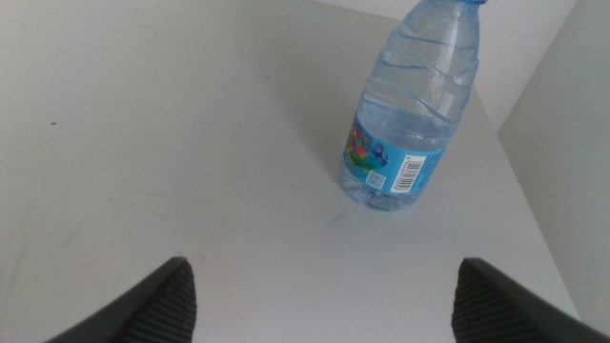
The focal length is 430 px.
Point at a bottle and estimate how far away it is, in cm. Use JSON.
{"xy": [416, 93], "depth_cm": 25.3}
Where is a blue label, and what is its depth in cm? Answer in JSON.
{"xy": [395, 170], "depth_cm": 27.5}
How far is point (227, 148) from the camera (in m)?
0.33
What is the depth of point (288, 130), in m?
0.36
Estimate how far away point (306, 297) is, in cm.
24.7
